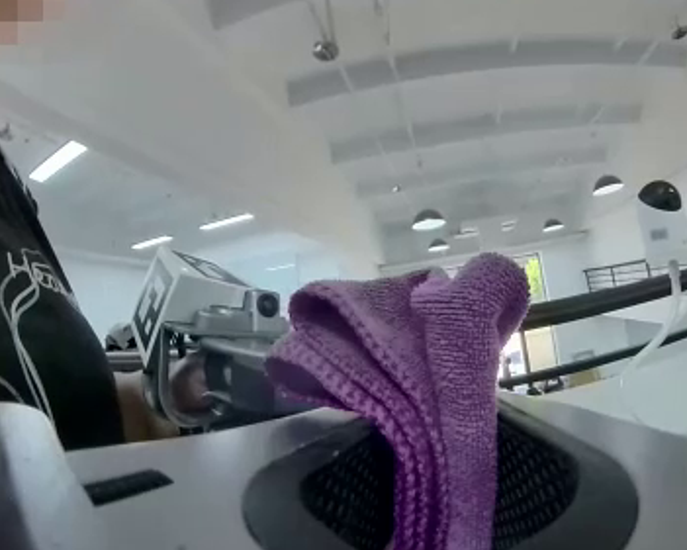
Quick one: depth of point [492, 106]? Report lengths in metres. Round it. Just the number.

3.73

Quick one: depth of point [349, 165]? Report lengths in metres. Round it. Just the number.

5.38

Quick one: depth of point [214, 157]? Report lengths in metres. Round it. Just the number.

2.71

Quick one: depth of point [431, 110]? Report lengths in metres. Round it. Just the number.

3.98

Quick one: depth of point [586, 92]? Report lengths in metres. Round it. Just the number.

3.01

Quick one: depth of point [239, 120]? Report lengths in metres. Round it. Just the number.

2.99

